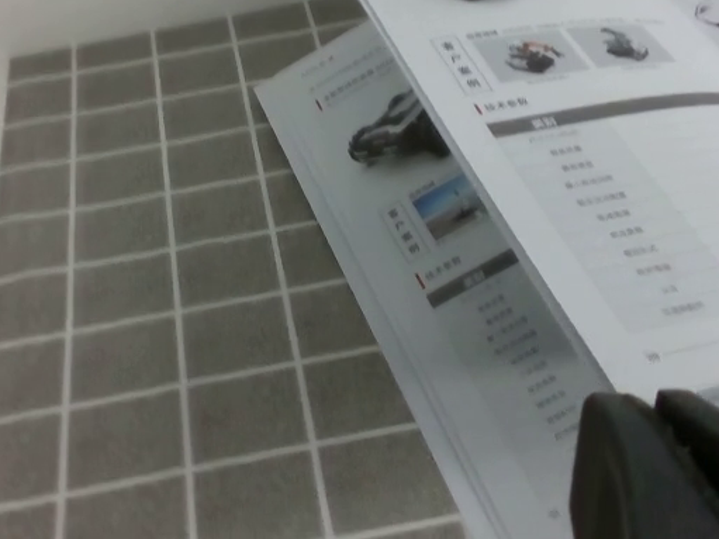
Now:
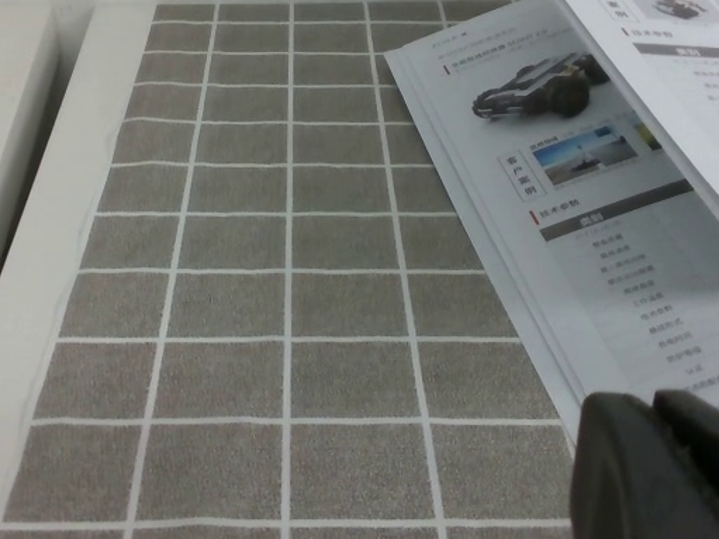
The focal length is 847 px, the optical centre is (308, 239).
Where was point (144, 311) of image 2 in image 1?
[40, 465]
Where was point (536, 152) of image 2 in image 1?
[416, 202]
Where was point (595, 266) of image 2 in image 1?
[482, 335]
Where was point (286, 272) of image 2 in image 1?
[181, 386]
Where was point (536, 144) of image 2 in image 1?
[415, 191]
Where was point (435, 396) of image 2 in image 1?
[339, 510]
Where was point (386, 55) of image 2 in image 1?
[257, 89]
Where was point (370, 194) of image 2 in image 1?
[258, 270]
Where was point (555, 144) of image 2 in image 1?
[432, 190]
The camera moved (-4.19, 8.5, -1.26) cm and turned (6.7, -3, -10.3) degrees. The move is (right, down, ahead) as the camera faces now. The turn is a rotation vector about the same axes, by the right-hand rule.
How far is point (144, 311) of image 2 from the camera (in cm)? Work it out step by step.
Match in image 1: (40, 465)
Lens distortion: small
Without the rotation = (40, 465) rotated by (-6.7, 3, 10.3) degrees = (34, 520)
Disparity in y = 520 - 311 = 209 px
Pixels from centre = 520 - 239 = 281 px
Depth = (focal length · move down - pixels from centre · move ahead) / disparity = (847 · 8.5 - 281 · (-1.26)) / 209 = (7199.5 - (-354.06)) / 209 = 7553.56 / 209 = 36.1 cm
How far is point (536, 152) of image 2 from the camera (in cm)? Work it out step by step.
Match in image 1: (416, 202)
Lens distortion: small
Without the rotation = (416, 202) rotated by (-6.7, 3, 10.3) degrees = (458, 325)
Disparity in y = 325 - 152 = 173 px
Pixels from centre = 325 - 239 = 86 px
Depth = (focal length · move down - pixels from centre · move ahead) / disparity = (847 · 8.5 - 86 · (-1.26)) / 173 = (7199.5 - (-108.36)) / 173 = 7307.86 / 173 = 42.2 cm
